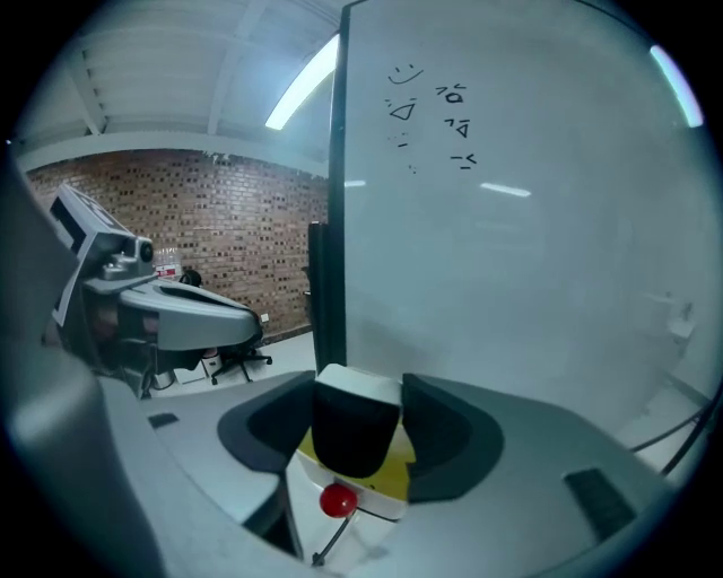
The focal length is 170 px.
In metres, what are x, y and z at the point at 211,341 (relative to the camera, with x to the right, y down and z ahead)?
(-0.112, 0.041, 0.100)

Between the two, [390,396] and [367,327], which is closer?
[390,396]

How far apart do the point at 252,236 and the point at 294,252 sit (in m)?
0.609

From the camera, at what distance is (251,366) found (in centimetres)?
171.7

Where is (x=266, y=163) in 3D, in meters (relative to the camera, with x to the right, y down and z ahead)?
(-1.282, -1.678, 1.812)

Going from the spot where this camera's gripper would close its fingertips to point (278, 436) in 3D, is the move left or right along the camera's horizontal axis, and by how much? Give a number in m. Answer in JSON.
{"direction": "left", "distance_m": 0.029}

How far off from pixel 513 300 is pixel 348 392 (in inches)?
5.65

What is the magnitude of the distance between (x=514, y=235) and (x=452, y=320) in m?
0.088

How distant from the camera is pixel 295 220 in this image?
7.407 ft

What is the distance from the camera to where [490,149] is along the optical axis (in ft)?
0.326

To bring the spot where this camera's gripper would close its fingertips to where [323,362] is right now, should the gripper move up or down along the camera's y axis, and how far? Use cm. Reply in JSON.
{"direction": "down", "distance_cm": 4.2}

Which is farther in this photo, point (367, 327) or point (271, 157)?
point (271, 157)

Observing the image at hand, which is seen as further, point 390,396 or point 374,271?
point 374,271

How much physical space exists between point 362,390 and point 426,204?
0.149 metres

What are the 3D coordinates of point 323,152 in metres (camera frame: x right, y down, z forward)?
(-0.594, -2.127, 2.241)

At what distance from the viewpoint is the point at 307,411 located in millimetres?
82

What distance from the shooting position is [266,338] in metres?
2.108

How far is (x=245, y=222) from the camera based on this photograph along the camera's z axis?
1786mm

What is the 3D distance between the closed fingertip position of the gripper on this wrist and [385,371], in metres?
0.085

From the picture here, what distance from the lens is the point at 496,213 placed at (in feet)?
0.359

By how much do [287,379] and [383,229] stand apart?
140 mm

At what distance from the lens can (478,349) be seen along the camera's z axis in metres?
0.130

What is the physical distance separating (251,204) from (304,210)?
764 mm

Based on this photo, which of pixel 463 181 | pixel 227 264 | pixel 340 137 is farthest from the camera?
pixel 227 264

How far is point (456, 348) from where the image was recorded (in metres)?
0.138

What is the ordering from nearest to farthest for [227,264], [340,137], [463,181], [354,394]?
[354,394] < [463,181] < [340,137] < [227,264]

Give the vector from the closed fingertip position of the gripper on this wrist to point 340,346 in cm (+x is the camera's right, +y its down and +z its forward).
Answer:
(-1.8, 1.6, 8.8)
